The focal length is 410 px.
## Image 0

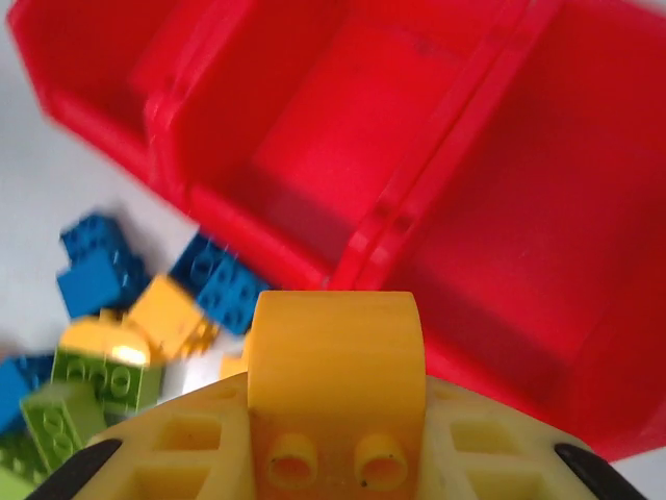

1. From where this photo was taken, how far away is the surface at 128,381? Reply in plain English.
Depth: 0.24 m.
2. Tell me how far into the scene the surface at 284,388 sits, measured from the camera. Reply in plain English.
Approximately 0.07 m.
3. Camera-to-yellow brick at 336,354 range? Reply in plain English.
About 0.07 m from the camera.
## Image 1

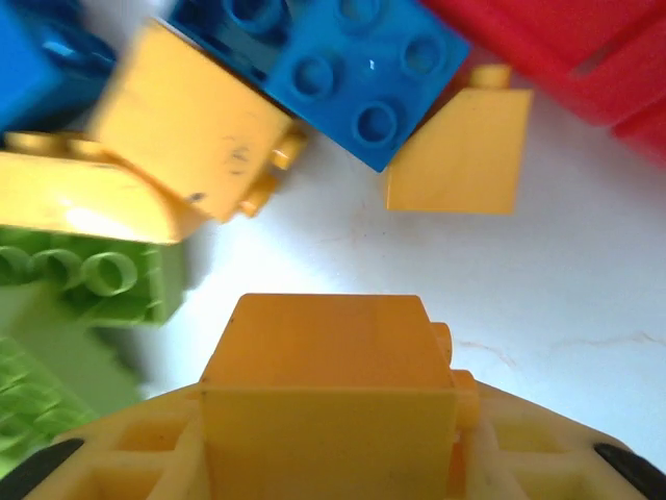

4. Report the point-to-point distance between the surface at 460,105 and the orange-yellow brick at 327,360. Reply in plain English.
0.07 m or so.
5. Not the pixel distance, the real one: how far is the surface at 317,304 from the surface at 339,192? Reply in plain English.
I'd say 0.06 m.
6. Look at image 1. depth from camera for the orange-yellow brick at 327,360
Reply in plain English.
It's about 0.07 m away.
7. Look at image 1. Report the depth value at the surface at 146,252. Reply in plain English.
Depth: 0.12 m.
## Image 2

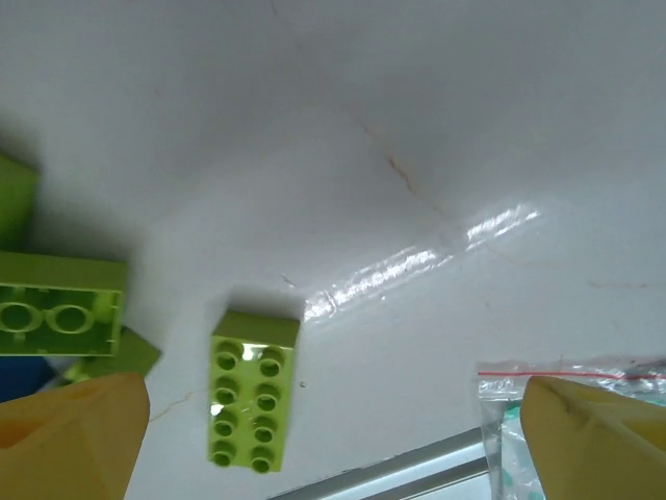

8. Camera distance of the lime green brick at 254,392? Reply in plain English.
It's about 0.16 m away.
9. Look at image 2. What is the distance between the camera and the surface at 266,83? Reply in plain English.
It's about 0.14 m away.
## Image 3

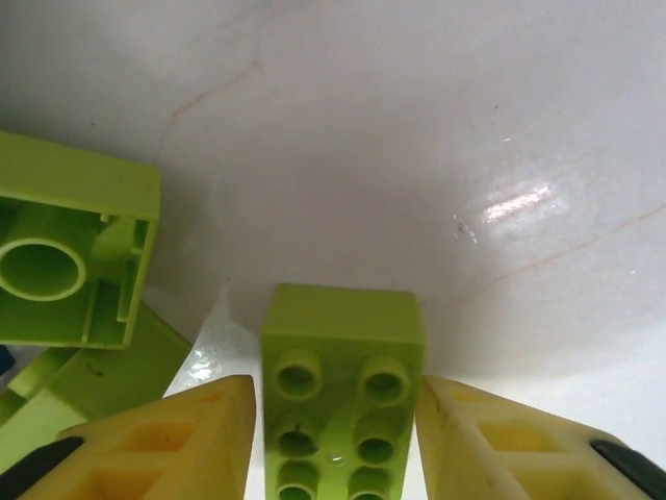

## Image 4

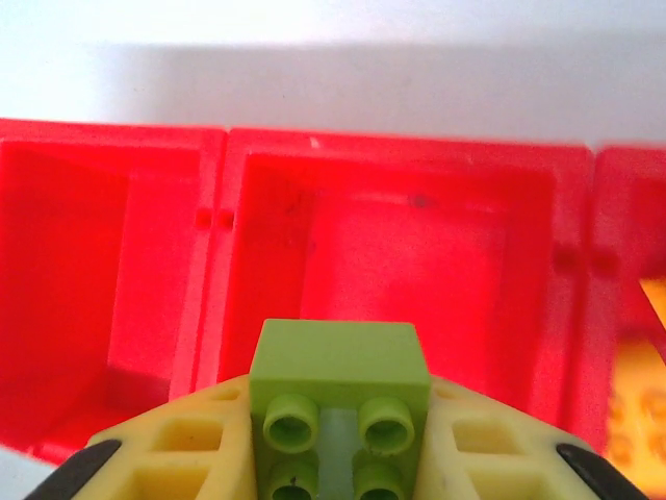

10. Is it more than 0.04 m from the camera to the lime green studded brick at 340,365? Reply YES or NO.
YES.
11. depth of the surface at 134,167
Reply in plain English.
Depth: 0.22 m.
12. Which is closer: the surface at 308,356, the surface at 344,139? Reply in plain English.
The surface at 308,356 is closer to the camera.
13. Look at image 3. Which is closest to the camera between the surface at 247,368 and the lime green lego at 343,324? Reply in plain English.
The closer one is the lime green lego at 343,324.
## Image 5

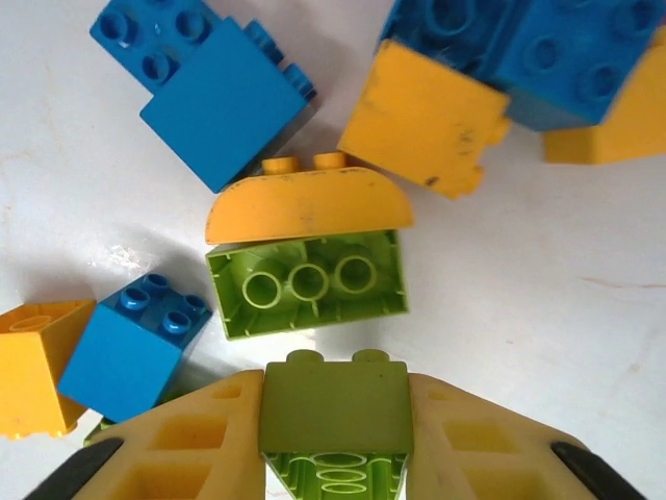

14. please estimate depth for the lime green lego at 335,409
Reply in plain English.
It's about 0.08 m away.
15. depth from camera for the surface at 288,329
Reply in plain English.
Roughly 0.14 m from the viewpoint.
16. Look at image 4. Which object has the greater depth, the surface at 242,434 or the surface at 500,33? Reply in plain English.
Probably the surface at 500,33.
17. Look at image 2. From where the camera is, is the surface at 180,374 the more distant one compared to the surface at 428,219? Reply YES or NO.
YES.
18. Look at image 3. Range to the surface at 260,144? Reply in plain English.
Its depth is about 0.08 m.
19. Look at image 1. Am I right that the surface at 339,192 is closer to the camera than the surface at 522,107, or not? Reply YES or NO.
NO.
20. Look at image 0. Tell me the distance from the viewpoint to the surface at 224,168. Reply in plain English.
The camera is 0.24 m from the surface at 224,168.
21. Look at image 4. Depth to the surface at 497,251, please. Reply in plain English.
The depth is 0.19 m.
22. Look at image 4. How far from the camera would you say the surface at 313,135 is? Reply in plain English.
0.14 m from the camera.
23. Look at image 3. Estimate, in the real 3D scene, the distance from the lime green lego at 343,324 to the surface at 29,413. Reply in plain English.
approx 0.06 m
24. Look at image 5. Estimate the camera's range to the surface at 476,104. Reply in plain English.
Depth: 0.11 m.
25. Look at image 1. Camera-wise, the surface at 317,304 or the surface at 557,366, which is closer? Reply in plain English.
the surface at 317,304
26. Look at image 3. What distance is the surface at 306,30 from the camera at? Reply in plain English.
Maybe 0.07 m.
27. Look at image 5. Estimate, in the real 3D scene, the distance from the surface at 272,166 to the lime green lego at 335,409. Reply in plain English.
It comes to 0.07 m.
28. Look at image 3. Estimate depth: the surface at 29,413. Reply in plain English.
0.07 m from the camera.
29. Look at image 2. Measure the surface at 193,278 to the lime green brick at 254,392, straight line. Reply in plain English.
Close to 0.05 m.
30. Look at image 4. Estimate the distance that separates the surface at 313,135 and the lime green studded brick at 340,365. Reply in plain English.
About 0.09 m apart.
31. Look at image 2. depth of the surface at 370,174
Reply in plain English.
About 0.15 m.
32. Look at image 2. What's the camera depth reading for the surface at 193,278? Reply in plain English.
The depth is 0.16 m.
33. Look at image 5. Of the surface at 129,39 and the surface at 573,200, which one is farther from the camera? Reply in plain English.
The surface at 573,200, by depth.
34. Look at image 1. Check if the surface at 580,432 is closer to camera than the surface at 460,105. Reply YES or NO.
YES.
